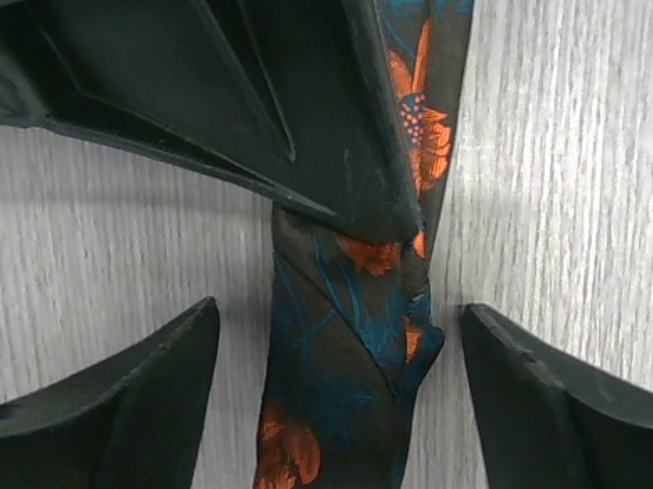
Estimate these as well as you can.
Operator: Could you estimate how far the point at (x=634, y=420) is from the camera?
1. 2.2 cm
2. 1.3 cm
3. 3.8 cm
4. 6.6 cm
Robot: 4
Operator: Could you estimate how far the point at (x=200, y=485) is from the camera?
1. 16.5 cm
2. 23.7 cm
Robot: 1
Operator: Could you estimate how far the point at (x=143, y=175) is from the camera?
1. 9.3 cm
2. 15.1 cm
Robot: 2
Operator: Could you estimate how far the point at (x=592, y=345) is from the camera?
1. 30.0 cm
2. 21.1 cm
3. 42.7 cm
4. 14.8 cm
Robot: 4
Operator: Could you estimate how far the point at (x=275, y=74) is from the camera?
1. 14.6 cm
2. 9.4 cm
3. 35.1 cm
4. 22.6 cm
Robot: 2
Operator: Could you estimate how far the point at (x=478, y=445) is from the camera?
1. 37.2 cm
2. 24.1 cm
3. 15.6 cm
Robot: 3
